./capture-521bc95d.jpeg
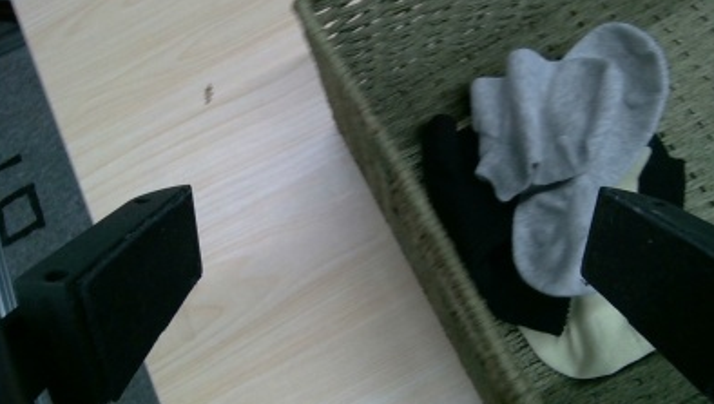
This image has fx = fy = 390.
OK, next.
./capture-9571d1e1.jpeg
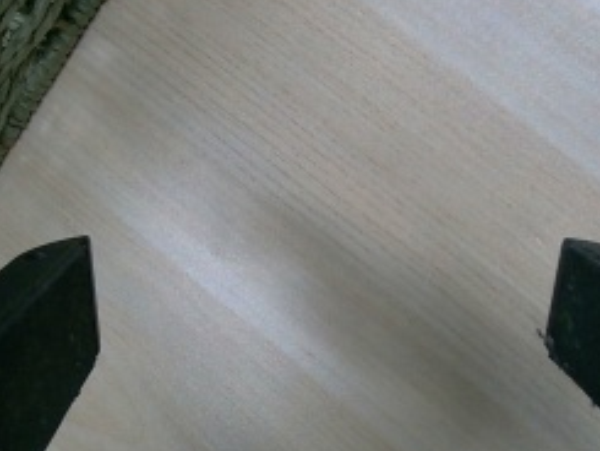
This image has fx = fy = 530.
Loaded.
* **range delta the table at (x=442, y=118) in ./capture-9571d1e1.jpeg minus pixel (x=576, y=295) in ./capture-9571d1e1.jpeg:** 41 mm.
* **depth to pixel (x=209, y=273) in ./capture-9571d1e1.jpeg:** 144 mm.
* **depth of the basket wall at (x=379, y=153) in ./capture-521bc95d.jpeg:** 156 mm.
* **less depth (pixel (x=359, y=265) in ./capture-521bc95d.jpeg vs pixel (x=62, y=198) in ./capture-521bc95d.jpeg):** Pixel (x=359, y=265) in ./capture-521bc95d.jpeg.
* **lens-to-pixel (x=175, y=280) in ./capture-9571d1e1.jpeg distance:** 146 mm.
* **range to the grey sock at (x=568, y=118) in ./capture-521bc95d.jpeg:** 211 mm.
